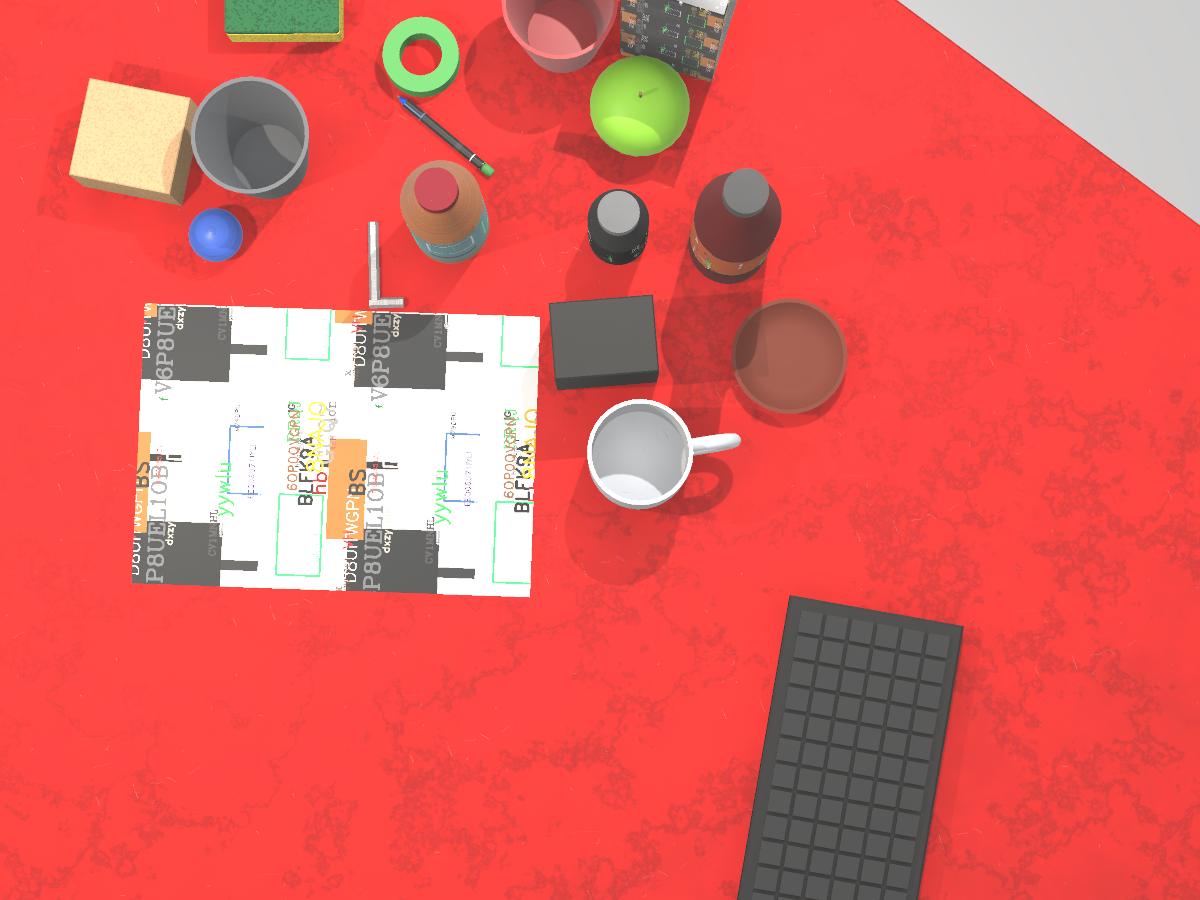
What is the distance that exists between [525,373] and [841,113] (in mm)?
309

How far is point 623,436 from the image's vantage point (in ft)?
5.83

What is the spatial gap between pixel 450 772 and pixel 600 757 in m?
0.11

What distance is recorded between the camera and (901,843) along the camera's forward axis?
174.4 centimetres

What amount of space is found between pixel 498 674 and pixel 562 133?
40.9 centimetres

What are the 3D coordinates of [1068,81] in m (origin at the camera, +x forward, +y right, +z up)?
(2.605, 0.512, 0.403)

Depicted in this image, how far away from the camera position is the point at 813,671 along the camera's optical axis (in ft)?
5.76

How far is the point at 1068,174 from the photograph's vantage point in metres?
1.79

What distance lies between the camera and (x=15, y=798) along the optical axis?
1765 mm

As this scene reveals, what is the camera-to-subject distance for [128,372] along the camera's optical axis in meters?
1.79

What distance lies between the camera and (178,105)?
5.731 ft

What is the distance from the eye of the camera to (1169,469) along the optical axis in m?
1.78

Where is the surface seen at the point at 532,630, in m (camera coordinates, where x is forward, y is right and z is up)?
(1.772, -0.050, -0.134)

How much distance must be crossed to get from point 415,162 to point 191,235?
0.18m

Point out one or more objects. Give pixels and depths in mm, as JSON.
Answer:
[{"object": "block", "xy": [604, 342], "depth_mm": 1701}]
